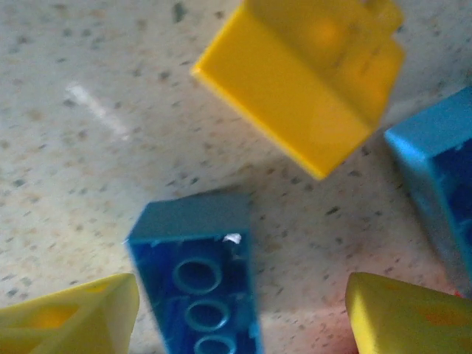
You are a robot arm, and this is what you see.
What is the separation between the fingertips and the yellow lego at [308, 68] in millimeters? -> approximately 71 mm
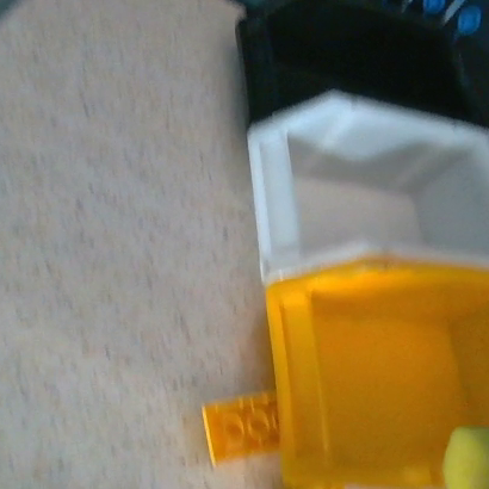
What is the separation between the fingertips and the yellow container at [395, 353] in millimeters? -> approximately 283 mm
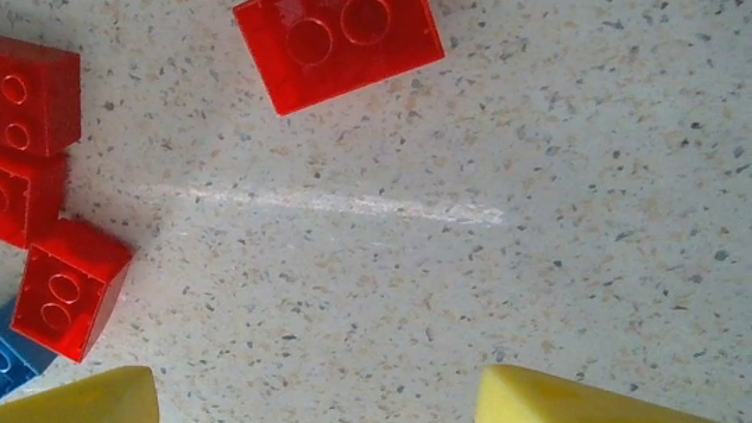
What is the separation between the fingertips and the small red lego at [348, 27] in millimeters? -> approximately 91 mm
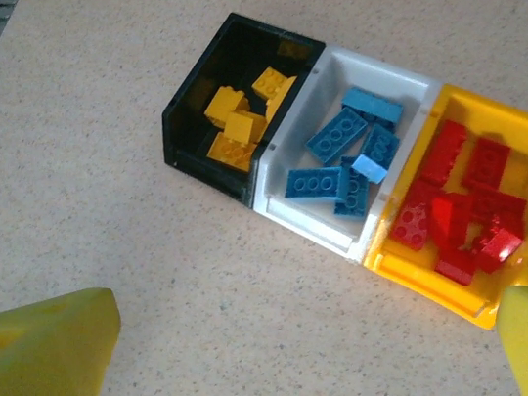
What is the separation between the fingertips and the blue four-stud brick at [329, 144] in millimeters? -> approximately 324 mm
